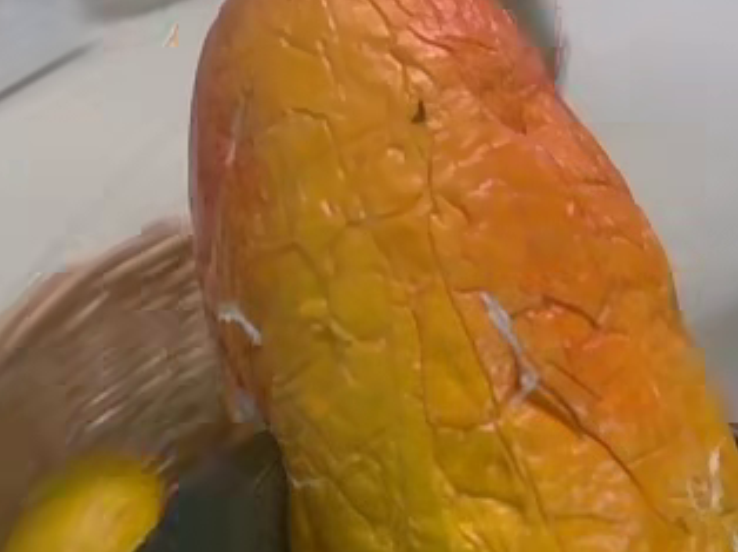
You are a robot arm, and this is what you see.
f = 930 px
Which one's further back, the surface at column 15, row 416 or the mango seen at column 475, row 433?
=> The surface at column 15, row 416
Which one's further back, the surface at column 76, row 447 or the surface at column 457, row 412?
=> The surface at column 76, row 447
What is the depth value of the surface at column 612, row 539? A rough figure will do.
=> Around 68 mm
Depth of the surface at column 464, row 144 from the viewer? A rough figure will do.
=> Around 84 mm
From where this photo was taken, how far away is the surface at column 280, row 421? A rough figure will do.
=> Around 83 mm
